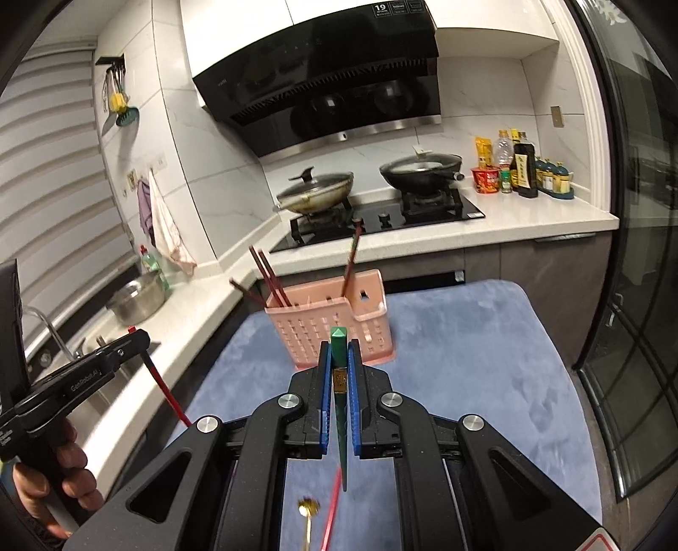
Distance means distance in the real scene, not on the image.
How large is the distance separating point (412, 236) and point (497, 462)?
0.738 meters

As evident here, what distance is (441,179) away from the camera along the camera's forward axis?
812 mm

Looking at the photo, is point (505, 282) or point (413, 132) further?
point (413, 132)

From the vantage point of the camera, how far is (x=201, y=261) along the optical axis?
90.1 centimetres

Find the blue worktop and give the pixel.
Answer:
[487, 360]

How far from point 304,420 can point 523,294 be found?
56.8 cm

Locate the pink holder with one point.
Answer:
(326, 324)

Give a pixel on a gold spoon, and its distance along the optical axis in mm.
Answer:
(308, 509), 234 mm

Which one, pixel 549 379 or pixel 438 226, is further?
pixel 438 226

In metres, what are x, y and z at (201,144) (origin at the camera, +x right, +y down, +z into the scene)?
(-0.538, -0.540, 0.802)

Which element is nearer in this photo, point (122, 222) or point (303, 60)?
point (303, 60)

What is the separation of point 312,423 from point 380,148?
1.260m

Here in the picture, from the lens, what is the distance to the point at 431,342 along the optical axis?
0.446 m

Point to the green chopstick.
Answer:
[341,424]

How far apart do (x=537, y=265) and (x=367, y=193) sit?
84.2 centimetres

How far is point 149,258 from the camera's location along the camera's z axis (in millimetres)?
899

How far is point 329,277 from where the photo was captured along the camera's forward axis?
832 millimetres

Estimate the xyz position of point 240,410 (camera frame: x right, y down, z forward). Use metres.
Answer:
(-0.184, 0.229, 0.418)

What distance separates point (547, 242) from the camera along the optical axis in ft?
2.052

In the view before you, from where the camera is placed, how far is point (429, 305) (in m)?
0.533

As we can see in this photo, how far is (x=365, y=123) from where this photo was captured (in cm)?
99.5
